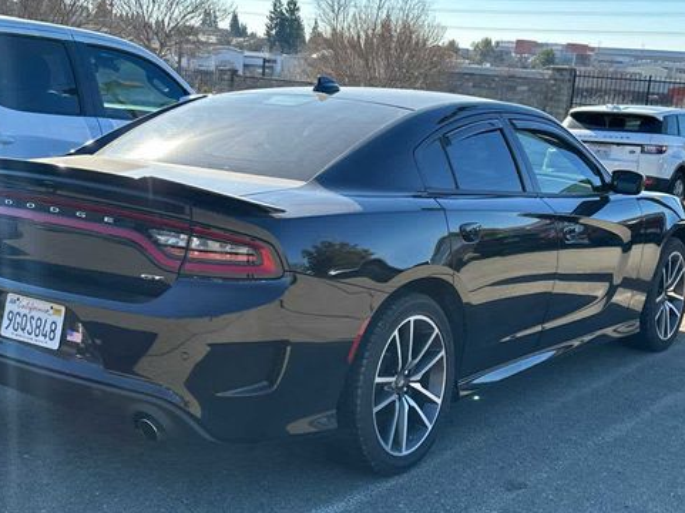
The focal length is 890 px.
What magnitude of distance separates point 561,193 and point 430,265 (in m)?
1.50

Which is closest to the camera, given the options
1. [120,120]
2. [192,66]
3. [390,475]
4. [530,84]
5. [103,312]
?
[103,312]

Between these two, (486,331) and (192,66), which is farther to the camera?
(192,66)

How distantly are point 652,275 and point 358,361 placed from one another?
10.1 feet

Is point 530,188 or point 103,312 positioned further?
point 530,188

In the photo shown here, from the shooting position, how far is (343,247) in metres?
3.38

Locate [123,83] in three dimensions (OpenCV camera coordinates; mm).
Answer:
(-1569, -1238, 6293)

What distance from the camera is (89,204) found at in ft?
10.7

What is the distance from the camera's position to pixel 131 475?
143 inches

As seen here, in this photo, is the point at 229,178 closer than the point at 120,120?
Yes

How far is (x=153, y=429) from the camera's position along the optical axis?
10.2 feet

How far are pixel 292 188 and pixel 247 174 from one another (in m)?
0.31

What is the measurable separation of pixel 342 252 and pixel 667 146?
1060cm

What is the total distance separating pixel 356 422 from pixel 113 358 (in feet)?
3.29

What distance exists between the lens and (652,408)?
4987 mm

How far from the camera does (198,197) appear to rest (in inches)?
123

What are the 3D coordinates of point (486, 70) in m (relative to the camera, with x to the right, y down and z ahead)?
(5.29, -6.85, 33.02)

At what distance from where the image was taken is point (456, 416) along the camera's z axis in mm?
4668

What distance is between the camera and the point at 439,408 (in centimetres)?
401

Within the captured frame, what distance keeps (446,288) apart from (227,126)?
1.32m

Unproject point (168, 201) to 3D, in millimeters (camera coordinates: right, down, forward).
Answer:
(-619, -195, 3138)

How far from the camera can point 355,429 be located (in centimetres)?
354

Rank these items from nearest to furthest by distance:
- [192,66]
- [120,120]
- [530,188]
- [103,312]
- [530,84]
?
1. [103,312]
2. [530,188]
3. [120,120]
4. [530,84]
5. [192,66]
